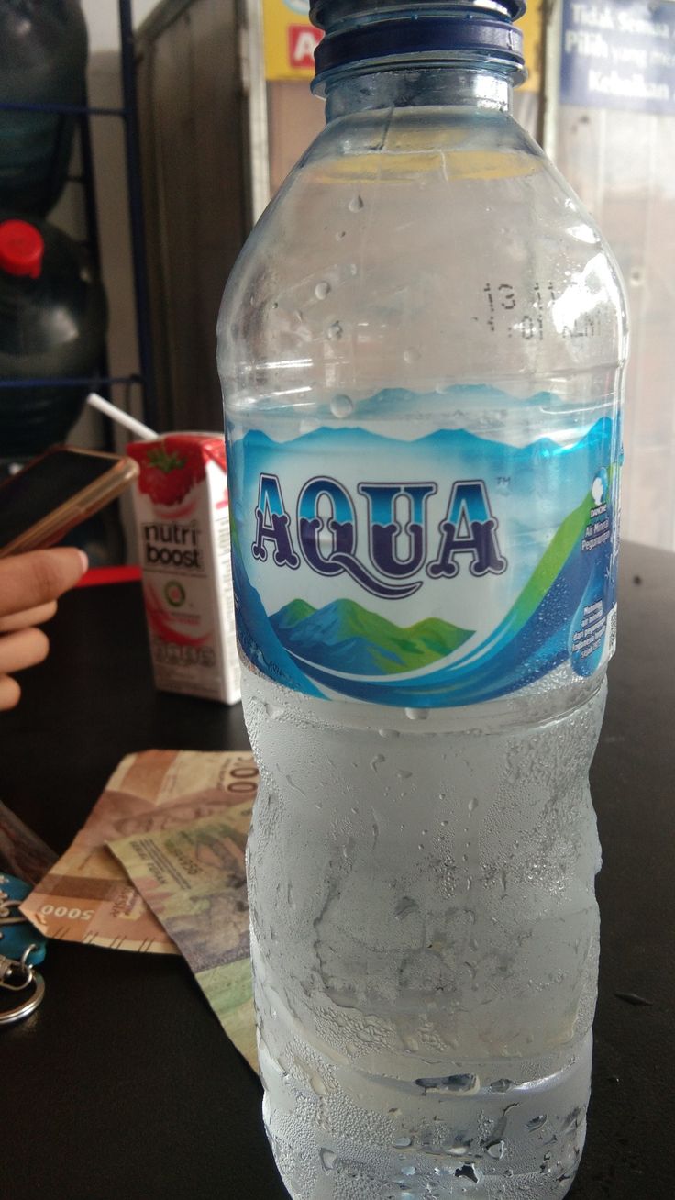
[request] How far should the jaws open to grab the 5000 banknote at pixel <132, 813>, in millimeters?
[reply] approx. 58 millimeters
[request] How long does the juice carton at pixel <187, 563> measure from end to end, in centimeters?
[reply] approx. 12.0 centimeters
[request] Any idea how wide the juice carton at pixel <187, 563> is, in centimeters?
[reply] approx. 4.0 centimeters
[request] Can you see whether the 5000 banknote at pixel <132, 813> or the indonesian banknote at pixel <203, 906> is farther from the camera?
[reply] the 5000 banknote
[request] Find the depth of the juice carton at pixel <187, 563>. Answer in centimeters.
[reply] approx. 60.3 centimeters
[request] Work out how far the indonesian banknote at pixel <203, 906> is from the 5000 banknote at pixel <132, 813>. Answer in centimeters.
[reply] approx. 7.7 centimeters
